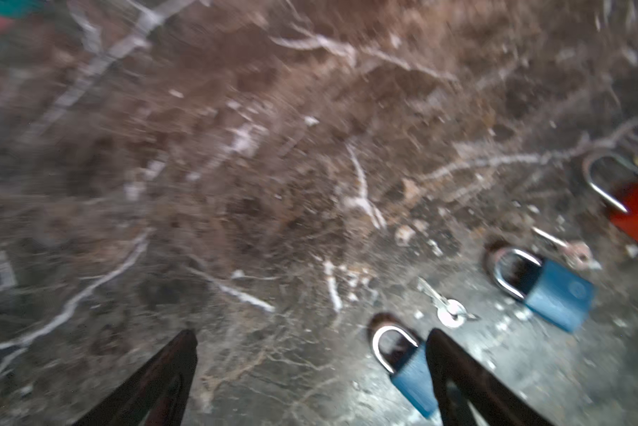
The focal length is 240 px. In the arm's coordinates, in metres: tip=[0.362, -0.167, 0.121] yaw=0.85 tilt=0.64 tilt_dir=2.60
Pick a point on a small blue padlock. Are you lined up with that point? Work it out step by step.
Small blue padlock: at (555, 293)
Going straight down, the gripper lands at: (323, 294)
Error right in the image ~ 0.163 m
Error up in the image ~ 0.005 m
Image right, in the arm's axes = (cos(yaw), sin(yaw)) = (cos(0.85), sin(0.85)) = (0.660, 0.751)
Image up, in the arm's axes = (-sin(yaw), cos(yaw)) = (-0.751, 0.660)
Move = error right * image right + error up * image up = 0.163 * (0.660, 0.751) + 0.005 * (-0.751, 0.660) = (0.104, 0.126) m
Goal = tip + move = (0.362, -0.167) + (0.104, 0.126) = (0.466, -0.041) m
Length of the move = sqrt(0.104**2 + 0.126**2) = 0.163 m
Lined up (within 0.02 m)? 0.163 >= 0.02, so no
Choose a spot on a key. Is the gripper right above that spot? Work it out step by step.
Key: at (576, 253)
Going straight down, the gripper lands at: (323, 294)
Error right in the image ~ 0.192 m
Error up in the image ~ 0.030 m
Image right, in the arm's axes = (cos(yaw), sin(yaw)) = (cos(0.85), sin(0.85)) = (0.660, 0.751)
Image up, in the arm's axes = (-sin(yaw), cos(yaw)) = (-0.751, 0.660)
Move = error right * image right + error up * image up = 0.192 * (0.660, 0.751) + 0.030 * (-0.751, 0.660) = (0.104, 0.164) m
Goal = tip + move = (0.362, -0.167) + (0.104, 0.164) = (0.466, -0.003) m
Length of the move = sqrt(0.104**2 + 0.164**2) = 0.194 m
Lined up (within 0.02 m)? 0.194 >= 0.02, so no
